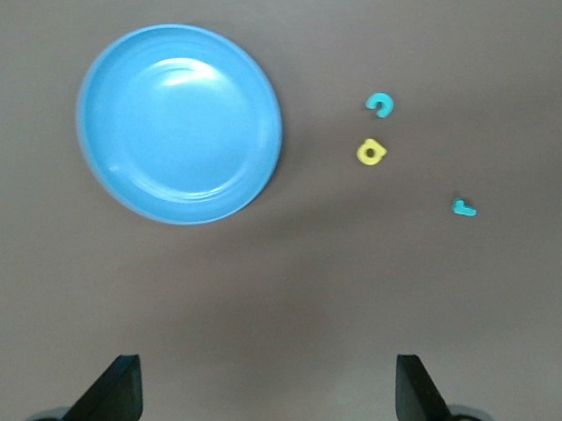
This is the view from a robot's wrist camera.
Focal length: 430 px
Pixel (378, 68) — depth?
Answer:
About 429 mm from the camera.
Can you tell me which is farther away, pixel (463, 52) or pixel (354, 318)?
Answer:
Pixel (354, 318) is farther.
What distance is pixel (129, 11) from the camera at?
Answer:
Around 414 mm.
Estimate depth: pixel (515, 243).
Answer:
Approximately 492 mm.
